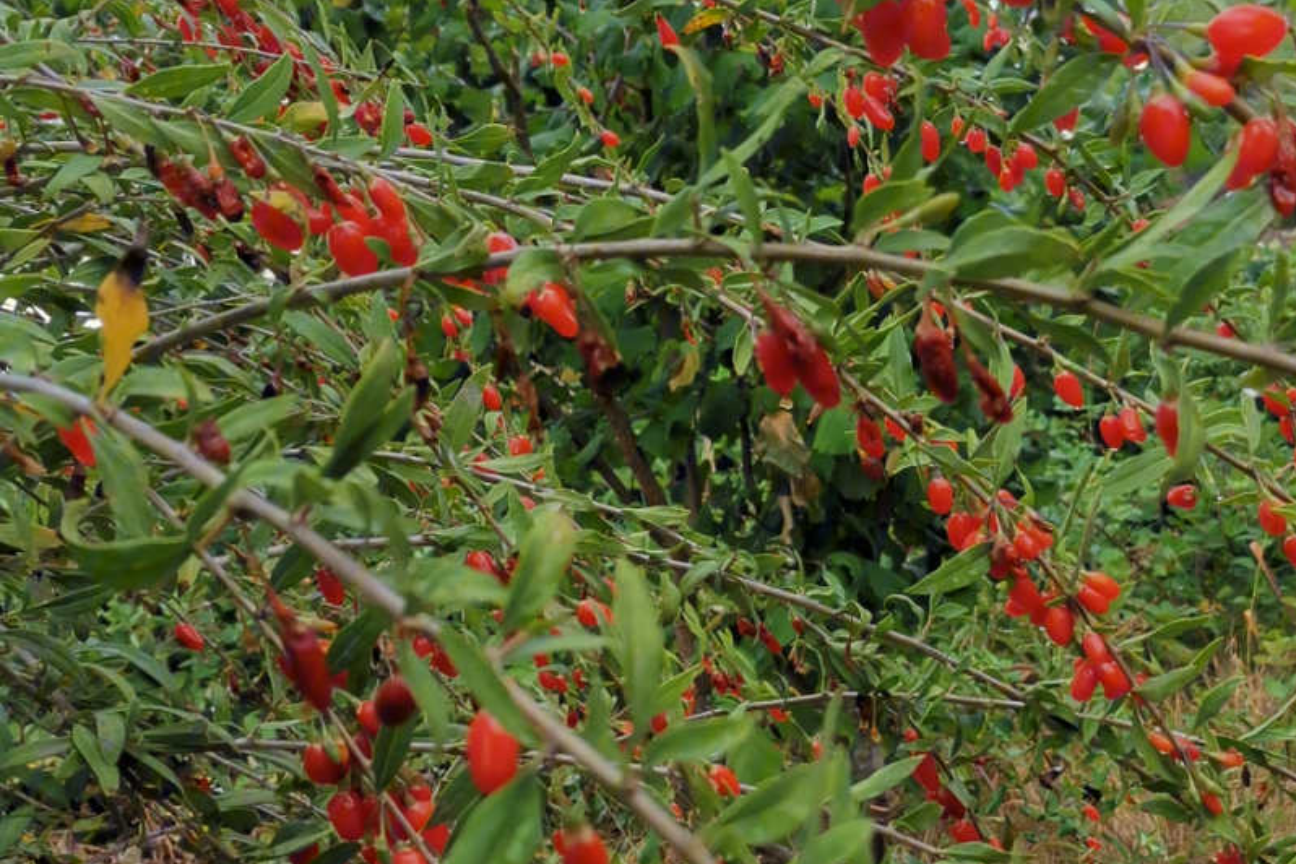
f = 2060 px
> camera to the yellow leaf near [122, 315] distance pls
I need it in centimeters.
47.3 centimeters
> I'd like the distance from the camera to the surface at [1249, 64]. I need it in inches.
17.7 inches
